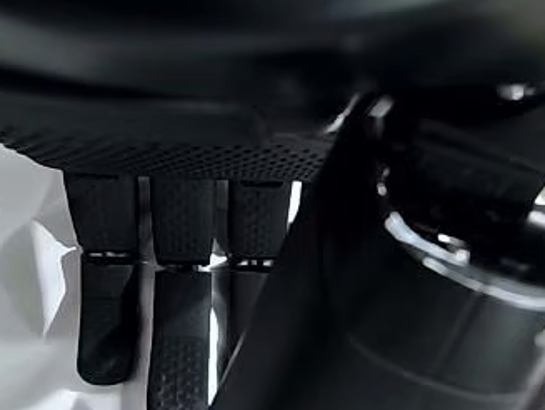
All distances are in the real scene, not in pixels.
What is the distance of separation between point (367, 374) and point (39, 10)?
0.052 m

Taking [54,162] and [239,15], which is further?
[54,162]

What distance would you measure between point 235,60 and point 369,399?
44 millimetres

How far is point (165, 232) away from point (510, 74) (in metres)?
0.092

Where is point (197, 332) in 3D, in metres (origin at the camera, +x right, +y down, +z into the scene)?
(-0.020, 0.034, 0.130)

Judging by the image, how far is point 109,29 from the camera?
0.052 metres

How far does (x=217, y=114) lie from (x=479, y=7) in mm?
33

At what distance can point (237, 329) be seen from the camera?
0.132 m

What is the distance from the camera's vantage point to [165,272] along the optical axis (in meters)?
0.136

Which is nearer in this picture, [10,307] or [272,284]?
[272,284]

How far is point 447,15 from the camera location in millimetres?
61

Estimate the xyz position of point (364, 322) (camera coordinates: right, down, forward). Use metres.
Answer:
(0.010, 0.013, 0.057)

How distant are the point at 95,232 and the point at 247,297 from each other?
44 mm

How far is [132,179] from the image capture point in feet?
0.414

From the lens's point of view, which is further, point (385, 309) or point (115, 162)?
point (115, 162)

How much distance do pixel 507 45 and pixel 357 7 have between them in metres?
0.017

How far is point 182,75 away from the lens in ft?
0.206

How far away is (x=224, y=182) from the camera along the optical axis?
131mm

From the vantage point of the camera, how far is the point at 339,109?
0.226 ft

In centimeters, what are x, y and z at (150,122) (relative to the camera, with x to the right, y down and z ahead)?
(-1.6, -1.1, 6.9)

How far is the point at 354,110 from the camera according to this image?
0.068 metres
